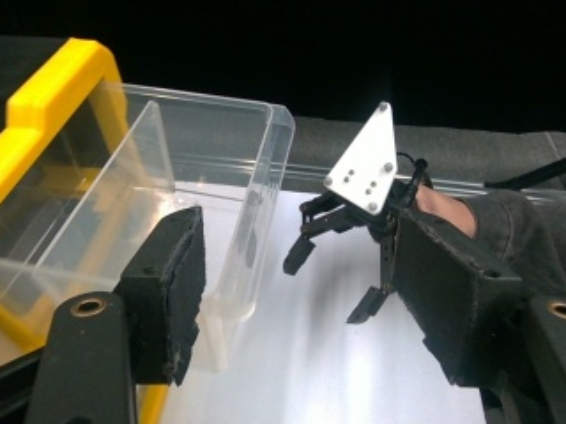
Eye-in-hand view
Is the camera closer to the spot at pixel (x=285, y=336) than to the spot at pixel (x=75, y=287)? nope
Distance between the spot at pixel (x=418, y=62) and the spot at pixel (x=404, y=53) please roughly 61 millimeters
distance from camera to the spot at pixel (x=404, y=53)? roughly 1279 millimeters
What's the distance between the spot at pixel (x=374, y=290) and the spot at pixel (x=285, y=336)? roughly 130 millimeters
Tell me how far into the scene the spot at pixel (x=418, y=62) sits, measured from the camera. roughly 1298 millimeters
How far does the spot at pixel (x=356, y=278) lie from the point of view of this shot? roughly 475 millimeters
